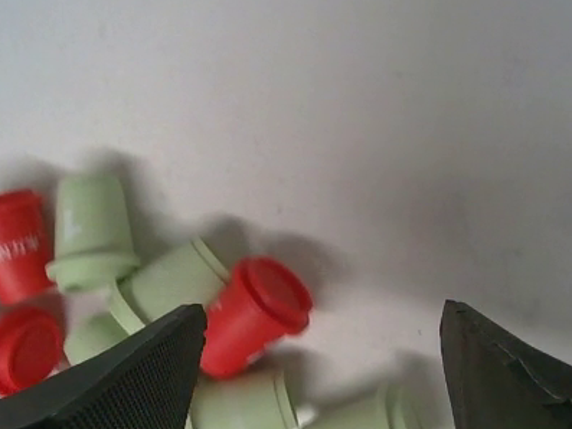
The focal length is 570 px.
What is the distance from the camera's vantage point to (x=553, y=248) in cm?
21.0

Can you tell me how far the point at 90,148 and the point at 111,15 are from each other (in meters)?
0.06

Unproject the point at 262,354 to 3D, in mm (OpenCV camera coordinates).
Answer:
(-9, 58, 230)

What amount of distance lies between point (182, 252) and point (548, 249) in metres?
0.14

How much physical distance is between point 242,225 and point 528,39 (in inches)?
5.30

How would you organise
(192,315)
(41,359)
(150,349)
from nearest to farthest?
(150,349) → (192,315) → (41,359)

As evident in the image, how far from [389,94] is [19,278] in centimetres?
16.5

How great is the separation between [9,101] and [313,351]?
0.17 meters

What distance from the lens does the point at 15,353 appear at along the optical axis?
0.22 metres

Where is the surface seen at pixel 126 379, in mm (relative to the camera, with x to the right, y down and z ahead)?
(-28, 28, 97)

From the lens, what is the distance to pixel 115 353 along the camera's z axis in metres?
0.11

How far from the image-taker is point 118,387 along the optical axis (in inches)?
3.72

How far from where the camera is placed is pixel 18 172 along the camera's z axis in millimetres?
260

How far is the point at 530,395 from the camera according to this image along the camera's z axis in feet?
0.27

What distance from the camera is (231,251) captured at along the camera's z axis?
237 mm

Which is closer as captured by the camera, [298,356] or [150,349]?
[150,349]

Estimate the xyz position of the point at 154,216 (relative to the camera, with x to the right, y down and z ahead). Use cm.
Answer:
(-5.5, 0.1, 24.5)

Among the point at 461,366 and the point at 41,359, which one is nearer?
the point at 461,366

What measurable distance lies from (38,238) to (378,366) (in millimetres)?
147

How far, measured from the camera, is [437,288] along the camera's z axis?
21.8 centimetres

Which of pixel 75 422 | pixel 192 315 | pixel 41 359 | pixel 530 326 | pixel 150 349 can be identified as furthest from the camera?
pixel 41 359

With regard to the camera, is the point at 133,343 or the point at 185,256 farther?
the point at 185,256

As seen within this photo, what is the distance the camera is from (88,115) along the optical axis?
25.5 centimetres
